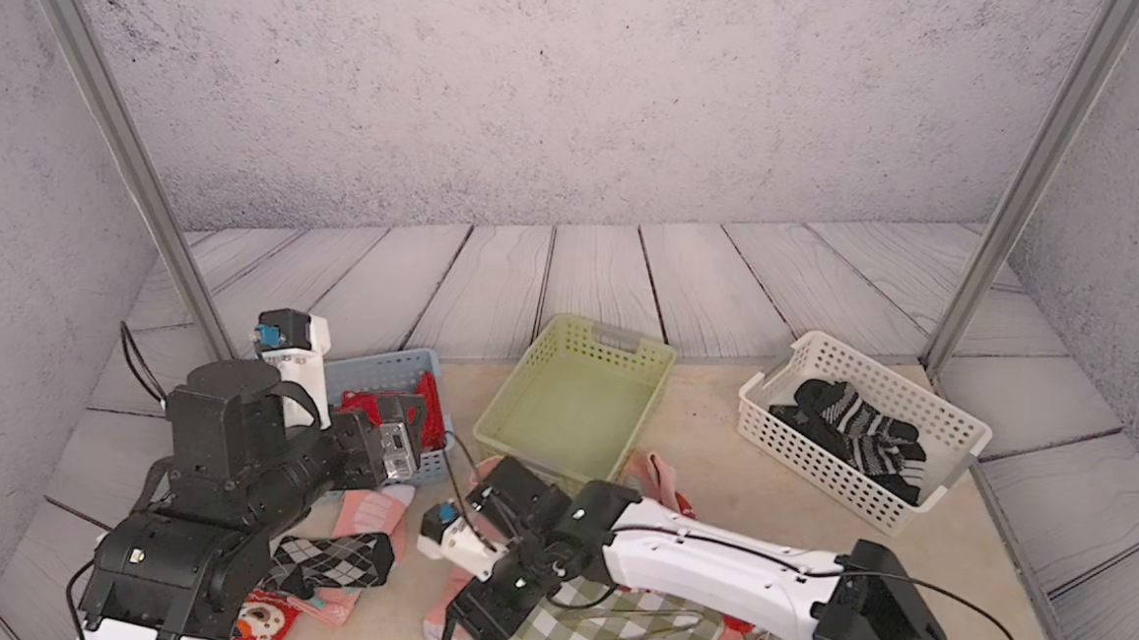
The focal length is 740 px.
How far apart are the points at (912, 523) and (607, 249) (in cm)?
57.4
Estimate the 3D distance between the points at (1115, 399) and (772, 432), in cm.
39.9
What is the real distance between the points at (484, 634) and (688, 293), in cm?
66.8
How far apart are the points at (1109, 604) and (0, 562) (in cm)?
124.8
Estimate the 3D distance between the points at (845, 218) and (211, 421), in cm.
94.0
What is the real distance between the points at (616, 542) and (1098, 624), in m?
0.723
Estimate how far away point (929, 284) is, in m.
1.164
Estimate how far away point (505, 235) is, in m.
1.099
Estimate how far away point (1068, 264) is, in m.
0.961
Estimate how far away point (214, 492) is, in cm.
46.1
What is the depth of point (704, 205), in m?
1.061
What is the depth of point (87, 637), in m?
0.409
